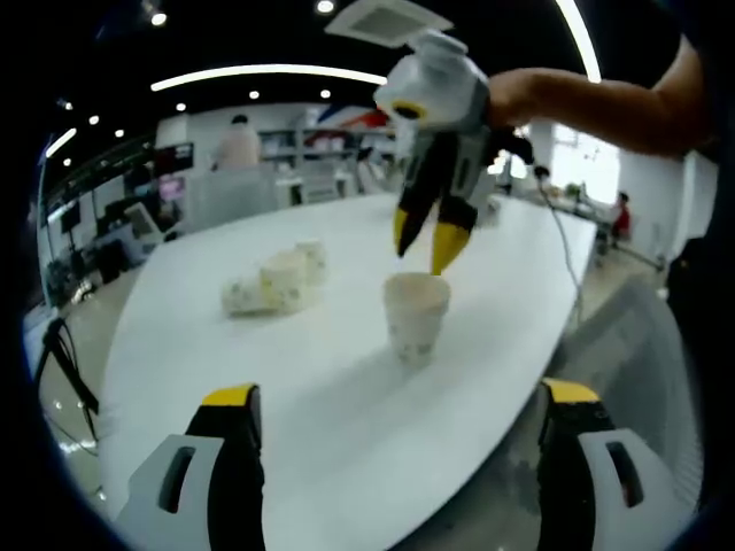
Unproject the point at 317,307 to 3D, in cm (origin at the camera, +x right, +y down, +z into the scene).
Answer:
(-12.3, 4.0, 38.5)

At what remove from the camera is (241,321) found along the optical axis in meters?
0.335

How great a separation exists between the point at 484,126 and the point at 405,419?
274 millimetres

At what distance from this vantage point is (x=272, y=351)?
0.287m

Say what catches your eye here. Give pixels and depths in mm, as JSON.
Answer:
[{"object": "smooth white tabletop", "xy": [343, 436], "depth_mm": 195}]

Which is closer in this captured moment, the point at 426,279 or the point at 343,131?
the point at 426,279

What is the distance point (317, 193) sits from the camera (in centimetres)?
281.2

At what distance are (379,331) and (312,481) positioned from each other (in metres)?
0.221

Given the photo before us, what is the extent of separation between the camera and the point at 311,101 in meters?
4.154

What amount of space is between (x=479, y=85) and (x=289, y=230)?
2.518 feet

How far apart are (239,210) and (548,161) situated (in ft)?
18.825

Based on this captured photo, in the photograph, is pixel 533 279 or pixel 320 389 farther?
pixel 533 279

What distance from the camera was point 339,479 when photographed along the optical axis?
6.10 inches

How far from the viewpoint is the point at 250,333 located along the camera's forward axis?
1.032ft

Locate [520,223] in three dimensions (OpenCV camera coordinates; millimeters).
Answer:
(593, -275, 1004)

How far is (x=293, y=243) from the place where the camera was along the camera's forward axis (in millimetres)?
650

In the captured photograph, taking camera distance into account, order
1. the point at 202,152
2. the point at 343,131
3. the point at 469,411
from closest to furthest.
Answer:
the point at 469,411 < the point at 202,152 < the point at 343,131

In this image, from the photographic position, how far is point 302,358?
0.928ft
